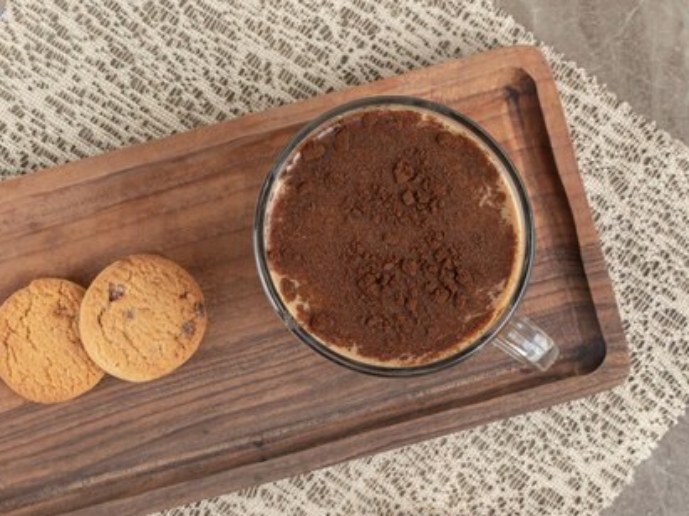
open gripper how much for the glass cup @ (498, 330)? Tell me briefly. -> The real-world width of the glass cup @ (498, 330) is close to 0.090 m.
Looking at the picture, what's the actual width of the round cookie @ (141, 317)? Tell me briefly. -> The span of the round cookie @ (141, 317) from edge to edge is 0.044 m.
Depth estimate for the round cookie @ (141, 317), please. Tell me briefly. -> The round cookie @ (141, 317) lies at roughly 0.463 m from the camera.
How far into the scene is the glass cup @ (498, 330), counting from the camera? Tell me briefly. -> The z-distance from the camera to the glass cup @ (498, 330) is 0.449 m.
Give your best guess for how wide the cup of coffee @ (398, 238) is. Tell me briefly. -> Side to side, the width of the cup of coffee @ (398, 238) is about 0.089 m.
